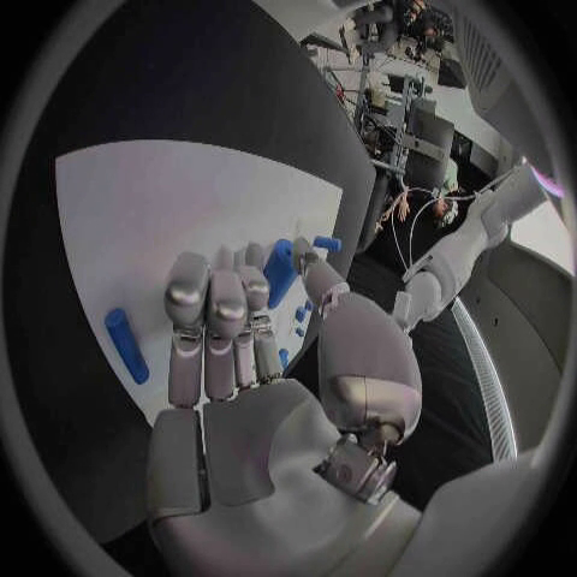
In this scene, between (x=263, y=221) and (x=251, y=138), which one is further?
(x=263, y=221)

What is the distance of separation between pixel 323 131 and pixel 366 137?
1355mm

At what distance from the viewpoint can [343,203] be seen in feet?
1.13

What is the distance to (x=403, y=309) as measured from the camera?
10.85 inches

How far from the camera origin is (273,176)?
0.478 feet

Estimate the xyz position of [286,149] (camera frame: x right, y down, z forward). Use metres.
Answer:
(0.003, -0.118, 0.149)

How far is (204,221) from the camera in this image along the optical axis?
4.29 inches

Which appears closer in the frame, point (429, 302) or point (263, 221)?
point (263, 221)

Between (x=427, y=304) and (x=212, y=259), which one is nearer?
(x=212, y=259)

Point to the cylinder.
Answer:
[125,344]

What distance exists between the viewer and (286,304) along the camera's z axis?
27.3 cm

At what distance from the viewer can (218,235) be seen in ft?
0.40

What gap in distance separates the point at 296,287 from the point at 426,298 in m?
0.27

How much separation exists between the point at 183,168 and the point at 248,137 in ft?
0.20

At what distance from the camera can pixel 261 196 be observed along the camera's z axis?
0.472 ft

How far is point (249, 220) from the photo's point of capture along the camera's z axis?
0.14 metres

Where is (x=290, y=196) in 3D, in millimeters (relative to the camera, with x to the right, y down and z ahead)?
(7, -85, 178)

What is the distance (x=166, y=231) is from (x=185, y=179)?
30 millimetres
